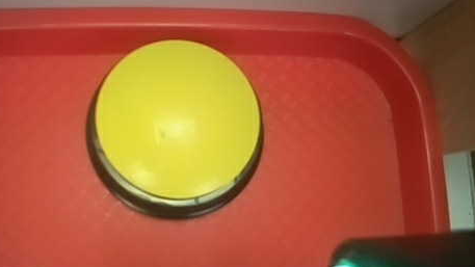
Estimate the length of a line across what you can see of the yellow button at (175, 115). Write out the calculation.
True size ≈ 8.1 cm
Edges: (175, 39), (175, 218)
Apparent size = 218 - 39 = 179 px
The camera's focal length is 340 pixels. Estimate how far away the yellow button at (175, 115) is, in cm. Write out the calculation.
Depth = focal length · true size / apparent size = 340 · 8.1 / 179 = 15.4 cm
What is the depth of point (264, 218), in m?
0.179
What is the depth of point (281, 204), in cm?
18.1
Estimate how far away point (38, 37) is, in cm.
16.9
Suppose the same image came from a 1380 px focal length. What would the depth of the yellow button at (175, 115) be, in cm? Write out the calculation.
Depth = focal length · true size / apparent size = 1380 · 8.1 / 179 = 62.4 cm
